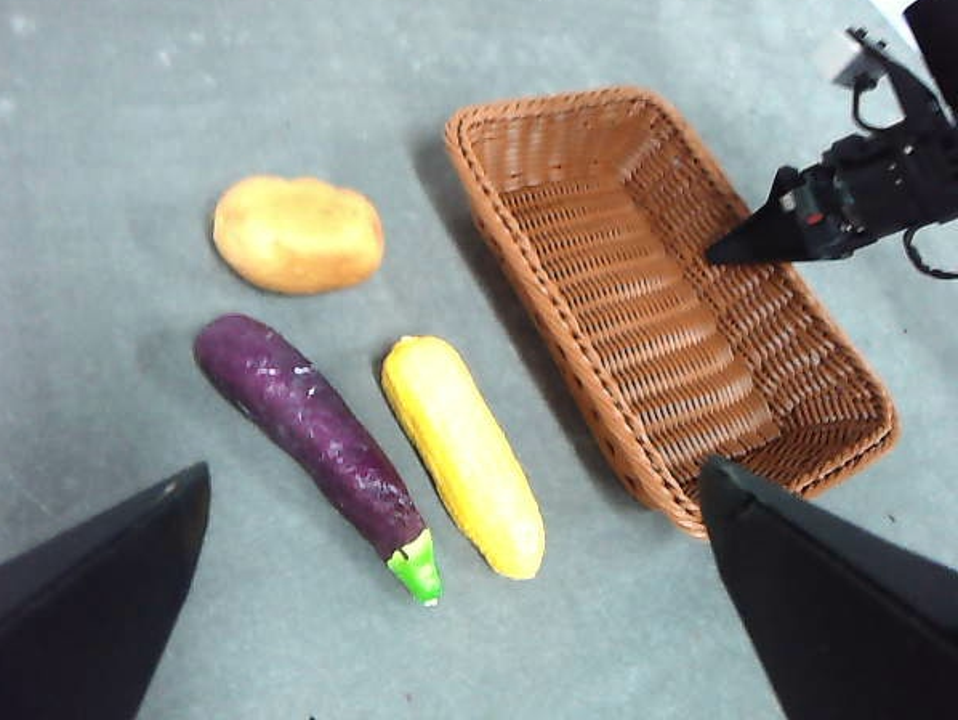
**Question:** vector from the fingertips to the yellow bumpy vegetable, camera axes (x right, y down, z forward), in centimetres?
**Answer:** (-1.1, 0.5, 23.2)

